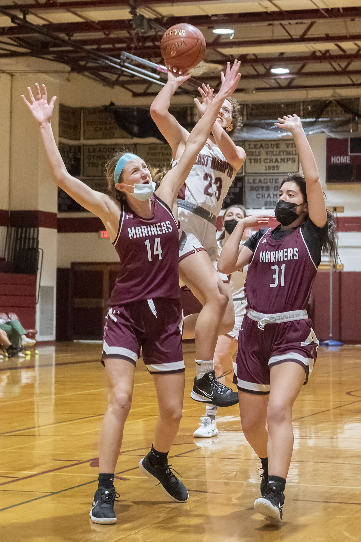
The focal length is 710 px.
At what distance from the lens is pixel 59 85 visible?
1778cm

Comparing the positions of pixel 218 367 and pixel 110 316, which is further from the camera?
pixel 218 367

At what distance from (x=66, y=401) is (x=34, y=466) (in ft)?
10.1

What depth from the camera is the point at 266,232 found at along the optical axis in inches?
147

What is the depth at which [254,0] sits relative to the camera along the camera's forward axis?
1232 centimetres

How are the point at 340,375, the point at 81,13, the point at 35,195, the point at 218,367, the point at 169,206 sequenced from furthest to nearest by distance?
the point at 35,195, the point at 81,13, the point at 340,375, the point at 218,367, the point at 169,206

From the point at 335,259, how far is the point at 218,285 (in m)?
0.79

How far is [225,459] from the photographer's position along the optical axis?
4668 mm

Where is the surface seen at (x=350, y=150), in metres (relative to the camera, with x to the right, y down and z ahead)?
(4.08, -2.88, 17.00)

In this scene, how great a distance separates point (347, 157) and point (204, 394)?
13845 mm

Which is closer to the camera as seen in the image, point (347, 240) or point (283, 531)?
point (283, 531)

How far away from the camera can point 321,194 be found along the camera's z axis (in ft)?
11.4

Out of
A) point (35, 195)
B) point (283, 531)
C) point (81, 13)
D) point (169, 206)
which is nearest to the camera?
point (283, 531)

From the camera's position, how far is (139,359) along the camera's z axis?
13.6 meters

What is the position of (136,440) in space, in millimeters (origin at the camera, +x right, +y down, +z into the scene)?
(-337, 1296, 5438)

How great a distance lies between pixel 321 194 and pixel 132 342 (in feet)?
3.84

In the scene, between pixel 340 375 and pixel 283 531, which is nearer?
pixel 283 531

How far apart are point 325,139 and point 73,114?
256 inches

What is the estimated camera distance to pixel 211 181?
15.6ft

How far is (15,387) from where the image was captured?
8.66 meters

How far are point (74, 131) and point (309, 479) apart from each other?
15.6m

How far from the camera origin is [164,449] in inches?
147

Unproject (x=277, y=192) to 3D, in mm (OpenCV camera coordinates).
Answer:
(2392, -1940, 17516)
